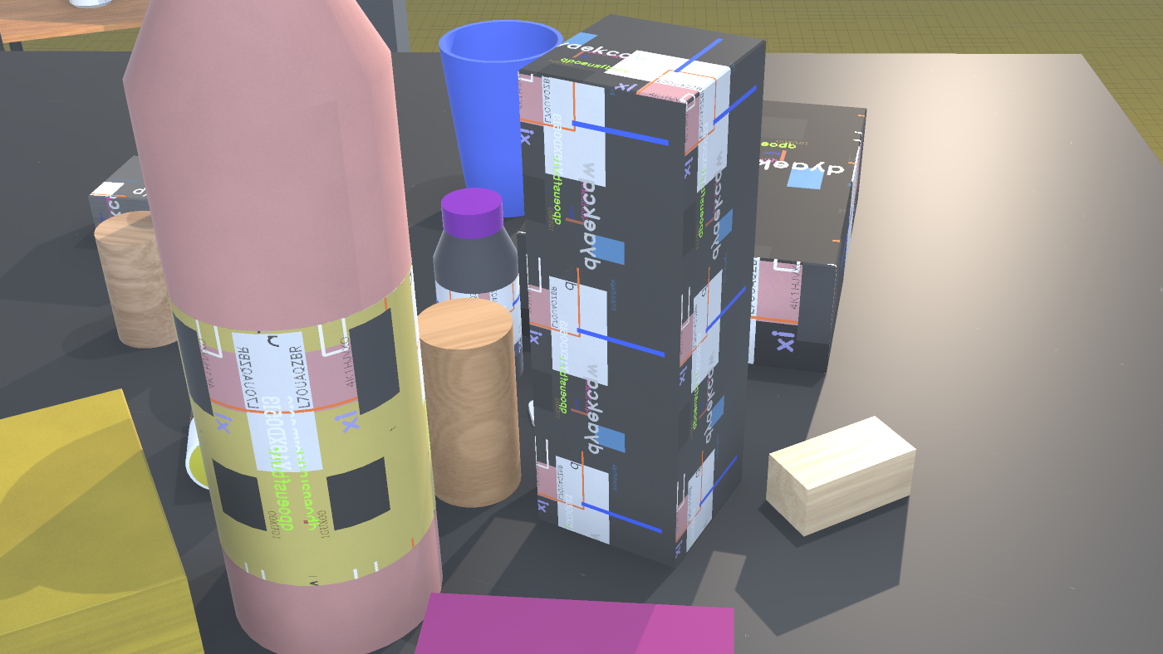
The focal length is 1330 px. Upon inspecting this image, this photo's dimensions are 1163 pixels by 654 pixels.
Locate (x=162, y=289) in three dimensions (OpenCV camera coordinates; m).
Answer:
(-0.226, -0.020, 0.718)

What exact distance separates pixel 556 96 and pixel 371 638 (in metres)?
0.226

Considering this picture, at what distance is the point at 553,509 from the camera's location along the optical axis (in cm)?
59.3

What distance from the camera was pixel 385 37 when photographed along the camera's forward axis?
6.291 feet

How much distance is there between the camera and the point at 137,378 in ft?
2.314

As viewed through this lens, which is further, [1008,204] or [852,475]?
[1008,204]

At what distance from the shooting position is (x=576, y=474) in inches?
22.61

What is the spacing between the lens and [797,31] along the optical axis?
12.222 ft

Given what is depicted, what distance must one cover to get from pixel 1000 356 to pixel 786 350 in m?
0.116

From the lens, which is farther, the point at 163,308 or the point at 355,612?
the point at 163,308

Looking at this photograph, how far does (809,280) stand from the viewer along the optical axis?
67.1 centimetres

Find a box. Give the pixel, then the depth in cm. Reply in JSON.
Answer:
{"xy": [640, 275], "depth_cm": 50.5}

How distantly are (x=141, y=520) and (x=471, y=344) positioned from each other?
15.9 cm

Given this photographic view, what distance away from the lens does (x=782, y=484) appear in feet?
1.946

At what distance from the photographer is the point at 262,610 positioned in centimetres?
52.4

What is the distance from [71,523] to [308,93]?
0.583 feet

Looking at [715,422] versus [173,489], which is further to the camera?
[173,489]

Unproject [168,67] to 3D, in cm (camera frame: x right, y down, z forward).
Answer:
(-12.8, -8.0, 41.2)
